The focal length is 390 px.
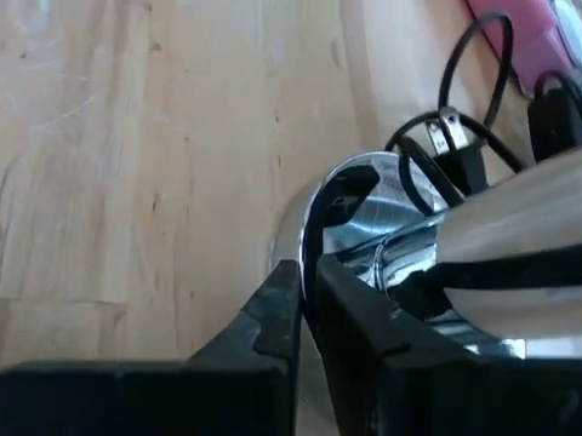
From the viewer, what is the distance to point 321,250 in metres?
0.113

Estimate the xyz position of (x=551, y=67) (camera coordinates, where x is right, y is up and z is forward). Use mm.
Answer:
(152, 88, 236)

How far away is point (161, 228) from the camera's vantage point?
98 millimetres

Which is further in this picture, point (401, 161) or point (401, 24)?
point (401, 24)

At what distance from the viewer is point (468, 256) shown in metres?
0.082

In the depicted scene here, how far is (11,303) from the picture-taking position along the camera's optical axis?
0.079 metres

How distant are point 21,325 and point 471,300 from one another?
0.094 m

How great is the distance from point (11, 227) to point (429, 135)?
14.6 centimetres

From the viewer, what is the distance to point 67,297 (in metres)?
0.085

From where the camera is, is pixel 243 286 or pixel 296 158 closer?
pixel 243 286

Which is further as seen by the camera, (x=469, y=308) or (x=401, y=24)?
(x=401, y=24)

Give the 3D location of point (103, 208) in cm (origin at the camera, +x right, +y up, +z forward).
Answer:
(-4.6, 0.2, 9.5)

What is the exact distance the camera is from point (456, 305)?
86 mm

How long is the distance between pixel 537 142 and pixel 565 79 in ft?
0.149

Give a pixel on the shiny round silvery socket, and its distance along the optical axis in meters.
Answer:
(366,230), 0.125 meters

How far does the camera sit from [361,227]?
0.410 ft

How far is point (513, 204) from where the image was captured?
0.078 metres

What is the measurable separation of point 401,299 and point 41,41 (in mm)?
112
